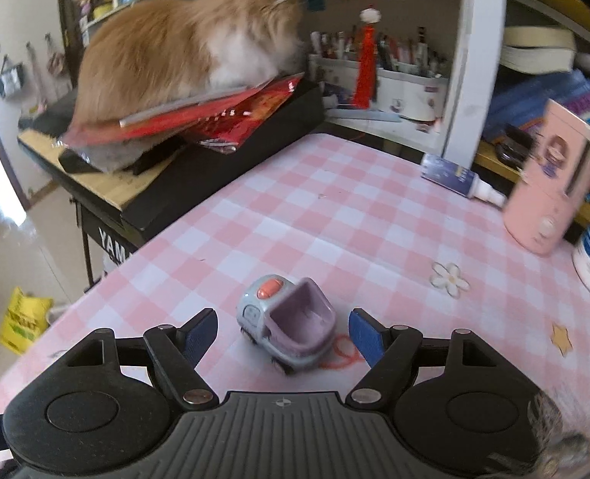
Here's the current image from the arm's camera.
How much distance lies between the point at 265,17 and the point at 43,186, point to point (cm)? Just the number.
229.1
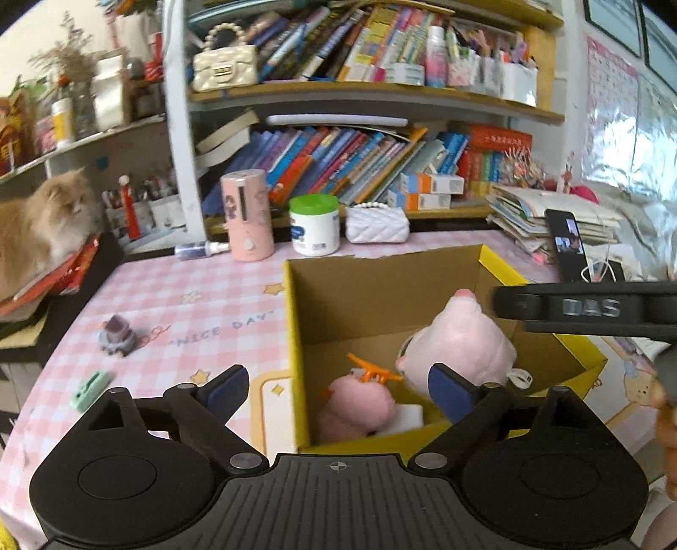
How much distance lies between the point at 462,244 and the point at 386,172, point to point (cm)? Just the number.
23.9
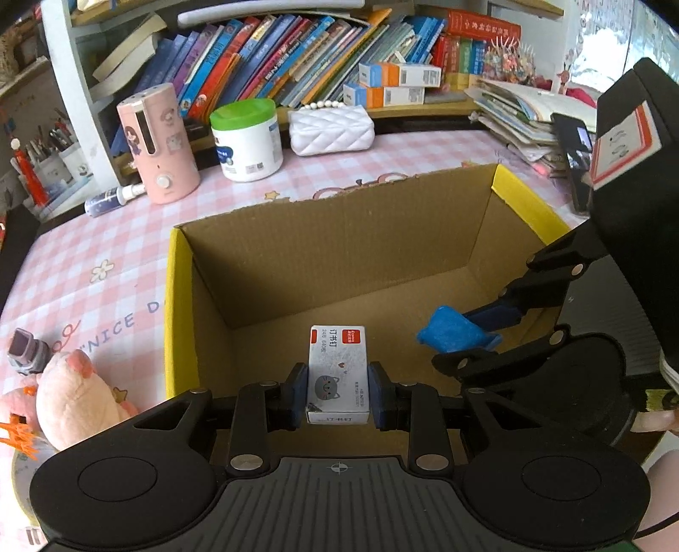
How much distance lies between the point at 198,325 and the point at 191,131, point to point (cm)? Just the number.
43.2
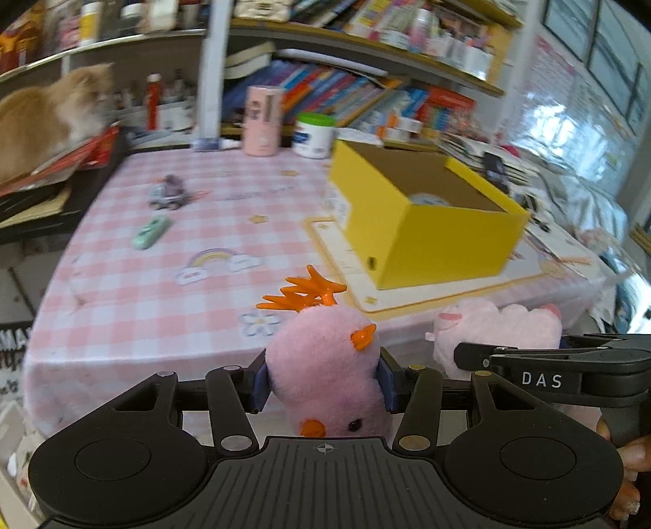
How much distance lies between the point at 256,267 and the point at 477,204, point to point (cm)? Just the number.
37.6
